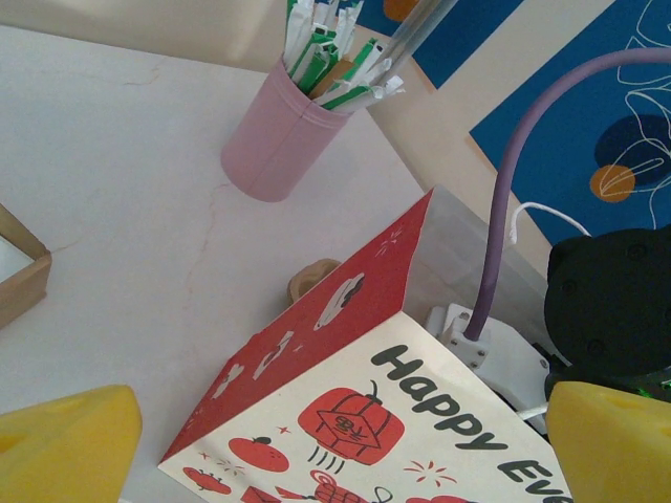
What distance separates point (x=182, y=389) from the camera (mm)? 351
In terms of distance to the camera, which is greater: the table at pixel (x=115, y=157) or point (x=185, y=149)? point (x=185, y=149)
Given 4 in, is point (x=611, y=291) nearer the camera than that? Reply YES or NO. NO
